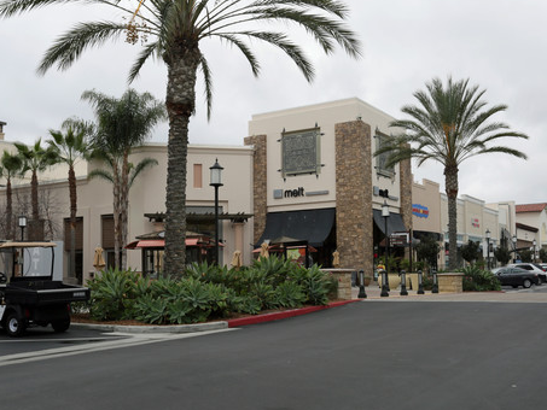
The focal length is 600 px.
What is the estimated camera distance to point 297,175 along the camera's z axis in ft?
129

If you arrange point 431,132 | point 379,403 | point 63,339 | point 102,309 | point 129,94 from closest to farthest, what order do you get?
1. point 379,403
2. point 63,339
3. point 102,309
4. point 431,132
5. point 129,94

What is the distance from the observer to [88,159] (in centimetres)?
3734

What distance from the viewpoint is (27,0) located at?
1612cm

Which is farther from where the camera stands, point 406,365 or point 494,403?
point 406,365

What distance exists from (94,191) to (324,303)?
25.7 metres

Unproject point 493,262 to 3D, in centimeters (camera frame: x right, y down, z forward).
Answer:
(2374, 621, 6492)

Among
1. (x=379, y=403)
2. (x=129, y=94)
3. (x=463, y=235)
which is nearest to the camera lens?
(x=379, y=403)

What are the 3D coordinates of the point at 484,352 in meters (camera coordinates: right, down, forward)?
(3.31, 2.32, 9.36)

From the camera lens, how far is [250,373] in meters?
7.64

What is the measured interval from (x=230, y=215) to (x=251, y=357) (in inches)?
1163

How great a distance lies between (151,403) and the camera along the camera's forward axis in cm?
602

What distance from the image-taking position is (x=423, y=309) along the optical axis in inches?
670

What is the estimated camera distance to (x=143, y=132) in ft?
119

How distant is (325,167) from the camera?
38504 millimetres

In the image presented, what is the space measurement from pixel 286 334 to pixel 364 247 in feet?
81.7

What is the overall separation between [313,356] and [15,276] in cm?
774

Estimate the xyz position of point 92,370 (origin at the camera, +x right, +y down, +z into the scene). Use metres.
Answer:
(-2.42, 2.21, 7.96)

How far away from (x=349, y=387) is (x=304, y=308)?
10.6 metres

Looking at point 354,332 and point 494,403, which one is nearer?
point 494,403

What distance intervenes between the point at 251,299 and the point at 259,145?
25418 millimetres

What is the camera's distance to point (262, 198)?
39939mm

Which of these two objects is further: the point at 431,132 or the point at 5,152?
the point at 5,152
